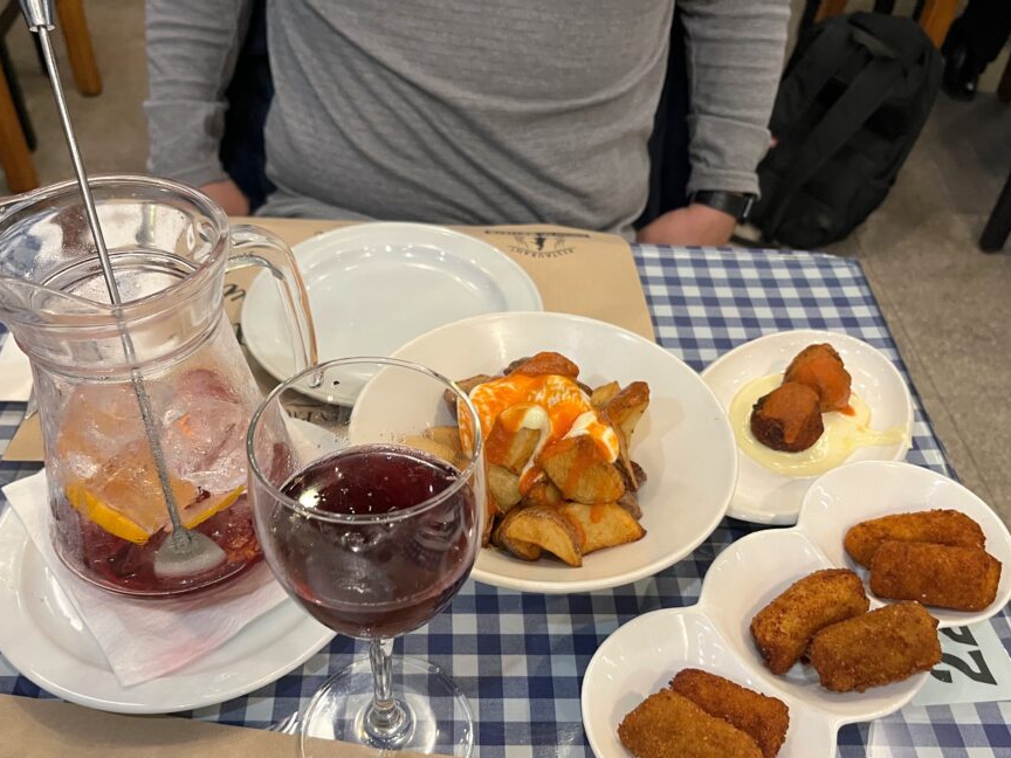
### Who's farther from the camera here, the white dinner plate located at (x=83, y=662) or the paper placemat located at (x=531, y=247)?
paper placemat

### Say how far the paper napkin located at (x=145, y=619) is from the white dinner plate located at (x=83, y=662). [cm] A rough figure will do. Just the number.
3

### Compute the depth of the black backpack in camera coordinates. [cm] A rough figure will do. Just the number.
139

